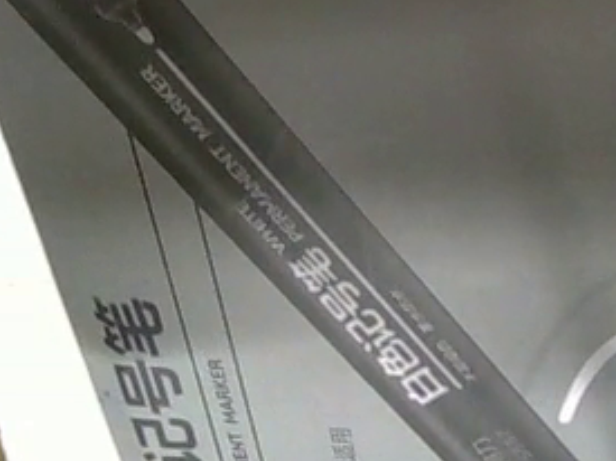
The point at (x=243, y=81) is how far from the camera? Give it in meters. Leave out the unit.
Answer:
0.084
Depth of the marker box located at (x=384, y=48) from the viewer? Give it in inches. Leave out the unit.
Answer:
3.1
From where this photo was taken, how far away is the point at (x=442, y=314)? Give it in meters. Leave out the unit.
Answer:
0.095
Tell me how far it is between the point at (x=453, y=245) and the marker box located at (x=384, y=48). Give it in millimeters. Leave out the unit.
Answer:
23
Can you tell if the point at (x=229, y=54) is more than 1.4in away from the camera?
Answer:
yes
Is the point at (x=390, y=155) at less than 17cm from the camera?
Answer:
yes
